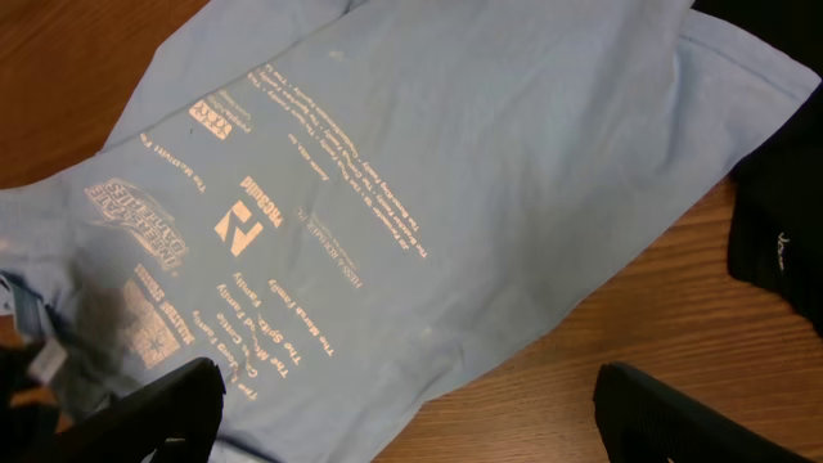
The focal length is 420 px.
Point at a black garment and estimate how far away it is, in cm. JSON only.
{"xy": [776, 238], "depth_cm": 25.9}
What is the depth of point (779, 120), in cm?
26.5
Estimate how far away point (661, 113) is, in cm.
28.4
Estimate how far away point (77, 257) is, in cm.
44.4
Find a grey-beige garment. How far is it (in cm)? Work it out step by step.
Position in the image: (361, 220)
Endpoints: (327, 25), (500, 361)
Size in pixels = √((500 − 327)² + (361 − 25)²) = 378 px
Real size ≈ 30.9 cm
Depth = focal length × real size ÷ size in pixels = 420 × 30.9 ÷ 378 = 34.3 cm
